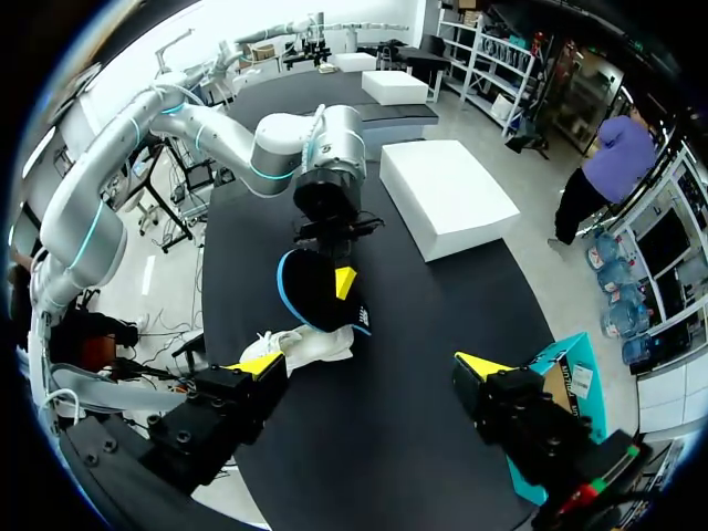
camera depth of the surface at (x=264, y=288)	59.7 cm
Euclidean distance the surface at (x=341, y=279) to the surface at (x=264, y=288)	40.3 cm
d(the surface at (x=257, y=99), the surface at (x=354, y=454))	210.7 cm
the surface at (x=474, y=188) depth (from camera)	59.9 cm
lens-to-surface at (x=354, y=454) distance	42.0 cm
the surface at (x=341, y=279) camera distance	28.8 cm
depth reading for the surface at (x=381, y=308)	58.5 cm
